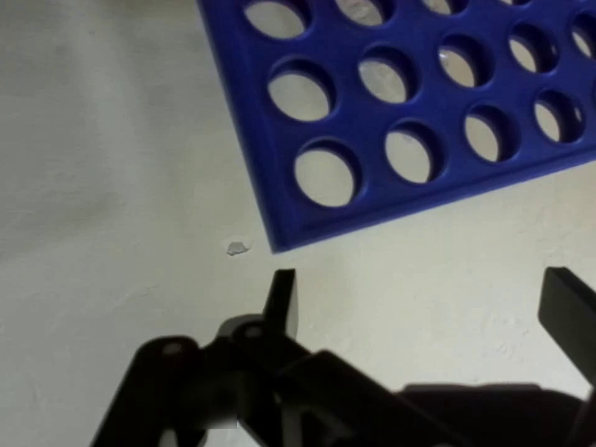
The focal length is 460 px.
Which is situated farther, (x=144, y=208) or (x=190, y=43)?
(x=190, y=43)

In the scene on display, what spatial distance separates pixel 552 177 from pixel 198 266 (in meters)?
0.302

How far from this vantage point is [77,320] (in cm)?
27.3

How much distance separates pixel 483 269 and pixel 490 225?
0.120 ft

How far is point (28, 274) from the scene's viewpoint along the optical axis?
271mm

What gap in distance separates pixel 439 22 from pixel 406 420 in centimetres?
14.8

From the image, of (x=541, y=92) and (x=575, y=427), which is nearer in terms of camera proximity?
(x=575, y=427)

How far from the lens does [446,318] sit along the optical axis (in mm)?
329

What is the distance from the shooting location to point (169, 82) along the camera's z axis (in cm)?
31.0

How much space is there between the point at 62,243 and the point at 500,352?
30.8 cm

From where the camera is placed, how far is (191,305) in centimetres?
28.9

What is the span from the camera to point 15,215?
275 millimetres

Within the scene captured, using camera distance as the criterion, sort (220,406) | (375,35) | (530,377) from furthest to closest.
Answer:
(530,377)
(375,35)
(220,406)

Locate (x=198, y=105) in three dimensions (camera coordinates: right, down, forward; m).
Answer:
(-0.066, -0.079, 0.312)

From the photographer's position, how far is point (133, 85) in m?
0.304

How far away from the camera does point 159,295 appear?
0.286 m

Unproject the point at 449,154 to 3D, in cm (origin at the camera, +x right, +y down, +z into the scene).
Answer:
(5.5, -2.5, 16.1)

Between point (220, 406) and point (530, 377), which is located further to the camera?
point (530, 377)

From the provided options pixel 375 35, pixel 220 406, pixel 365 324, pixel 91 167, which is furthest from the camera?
pixel 365 324

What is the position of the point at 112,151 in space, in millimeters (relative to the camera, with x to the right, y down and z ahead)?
(-114, -45, 294)

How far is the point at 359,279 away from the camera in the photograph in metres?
0.318

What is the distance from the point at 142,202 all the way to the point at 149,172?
0.063ft

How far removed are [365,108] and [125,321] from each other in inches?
7.88
